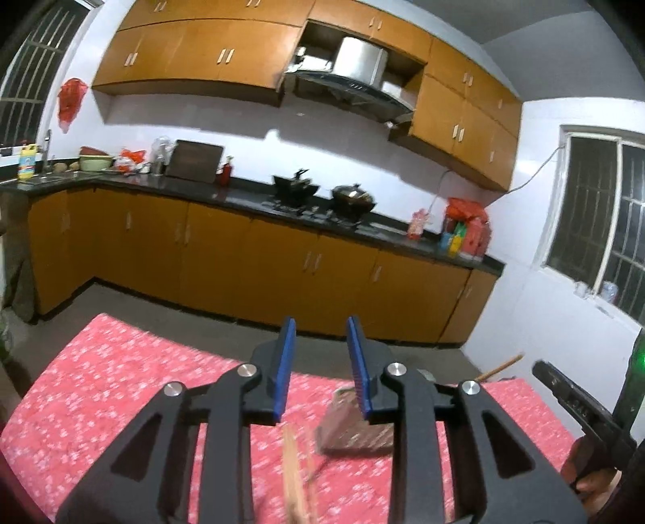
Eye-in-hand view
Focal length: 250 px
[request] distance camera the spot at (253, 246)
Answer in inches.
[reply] It's 52.7 in away.
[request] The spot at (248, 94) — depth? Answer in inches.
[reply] Looks like 53.8 in.
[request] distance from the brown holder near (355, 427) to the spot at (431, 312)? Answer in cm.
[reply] About 163.2 cm apart.
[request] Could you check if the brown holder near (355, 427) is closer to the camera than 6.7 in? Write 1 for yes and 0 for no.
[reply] 0
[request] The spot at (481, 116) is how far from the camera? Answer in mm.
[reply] 1423 mm.
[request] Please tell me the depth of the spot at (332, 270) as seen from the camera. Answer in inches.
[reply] It's about 57.2 in away.
